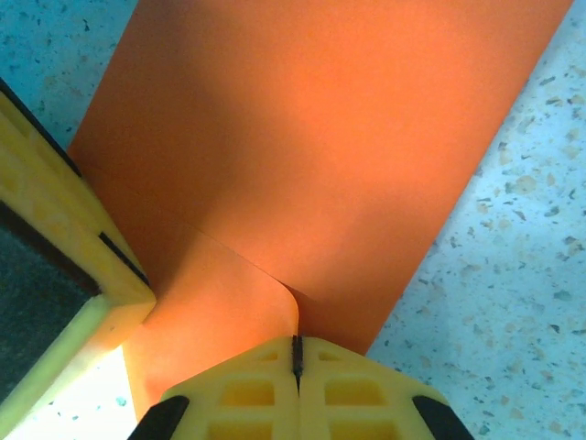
camera proximity the spot at pixel column 165, row 363 vs the spot at pixel column 102, row 246:
The spot at pixel column 102, row 246
spatial distance the spot at pixel column 102, row 246 to the spot at pixel column 218, row 47:
6 centimeters
range to the spot at pixel column 309, row 174:
9 centimeters
the spot at pixel column 309, row 174 to the spot at pixel column 165, row 363 straight line:
7 centimeters
the spot at pixel column 219, row 301 z distance from camera:
10 centimeters
